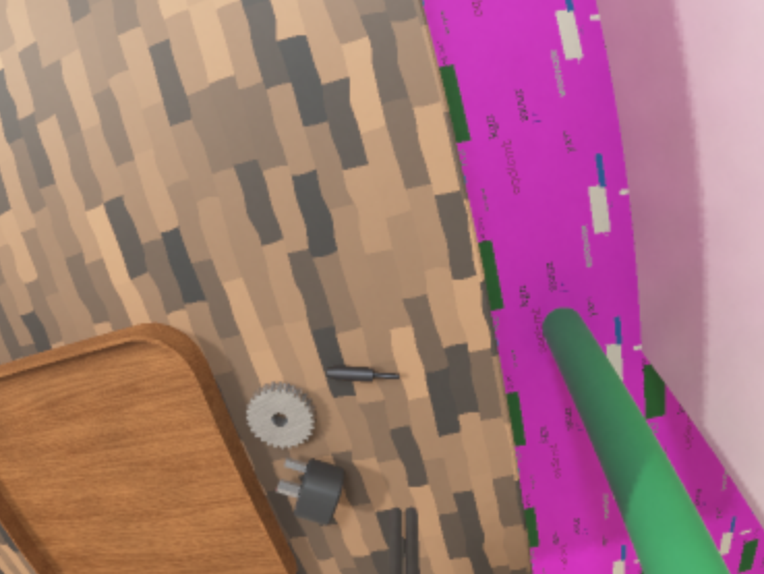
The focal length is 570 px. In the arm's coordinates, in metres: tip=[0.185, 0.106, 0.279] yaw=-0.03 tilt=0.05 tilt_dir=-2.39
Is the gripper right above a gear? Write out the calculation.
Gear: pixel (284, 405)
Going straight down, the gripper lands at: (413, 276)
Gap right in the image ~ -0.089 m
Gap up in the image ~ -0.090 m
Image right, in the arm's axes = (cos(yaw), sin(yaw)) = (cos(-0.03), sin(-0.03)) = (1.000, -0.030)
Image up, in the arm's axes = (-sin(yaw), cos(yaw)) = (0.030, 1.000)
Move = gap right * image right + gap up * image up = -0.089 * (1.000, -0.030) + (-0.090) * (0.030, 1.000) = (-0.092, -0.087) m
New position = tip + move = (0.185, 0.106) + (-0.092, -0.087) = (0.093, 0.019) m
Distance to move = sqrt((-0.092)**2 + (-0.087)**2) = 0.127 m
Lined up (within 0.02 m)? 0.127 >= 0.02, so no
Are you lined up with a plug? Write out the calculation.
Plug: pixel (357, 374)
Going straight down, the gripper lands at: (413, 276)
Gap right in the image ~ -0.037 m
Gap up in the image ~ -0.065 m
Image right, in the arm's axes = (cos(yaw), sin(yaw)) = (cos(-0.03), sin(-0.03)) = (1.000, -0.030)
Image up, in the arm's axes = (-sin(yaw), cos(yaw)) = (0.030, 1.000)
Move = gap right * image right + gap up * image up = -0.037 * (1.000, -0.030) + (-0.065) * (0.030, 1.000) = (-0.039, -0.064) m
New position = tip + move = (0.185, 0.106) + (-0.039, -0.064) = (0.146, 0.042) m
Distance to move = sqrt((-0.039)**2 + (-0.064)**2) = 0.075 m
Lined up (within 0.02 m)? 0.075 >= 0.02, so no
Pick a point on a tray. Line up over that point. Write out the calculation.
Tray: pixel (123, 475)
Going straight down, the gripper lands at: (413, 276)
Gap right in the image ~ -0.247 m
Gap up in the image ~ -0.170 m
Image right, in the arm's axes = (cos(yaw), sin(yaw)) = (cos(-0.03), sin(-0.03)) = (1.000, -0.030)
Image up, in the arm's axes = (-sin(yaw), cos(yaw)) = (0.030, 1.000)
Move = gap right * image right + gap up * image up = -0.247 * (1.000, -0.030) + (-0.170) * (0.030, 1.000) = (-0.252, -0.163) m
New position = tip + move = (0.185, 0.106) + (-0.252, -0.163) = (-0.067, -0.057) m
Distance to move = sqrt((-0.252)**2 + (-0.163)**2) = 0.300 m
Lined up before the move (within 0.02 m)? 0.300 >= 0.02, so no
